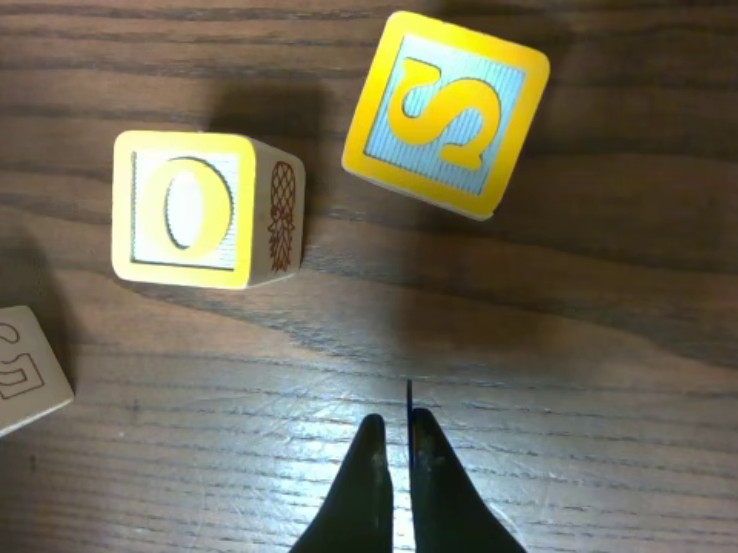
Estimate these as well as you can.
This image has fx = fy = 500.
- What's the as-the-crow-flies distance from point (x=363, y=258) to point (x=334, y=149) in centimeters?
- Approximately 2.7 centimeters.
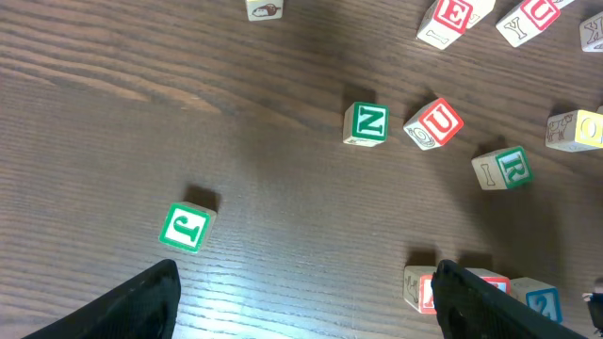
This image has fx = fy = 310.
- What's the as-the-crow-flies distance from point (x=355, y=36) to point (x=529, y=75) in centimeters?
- Approximately 17.8 centimeters.
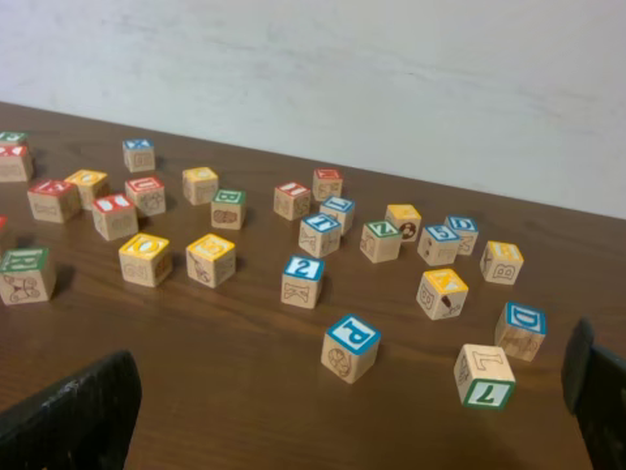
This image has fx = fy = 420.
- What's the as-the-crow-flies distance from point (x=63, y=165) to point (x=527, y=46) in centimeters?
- Approximately 58.8 centimeters.
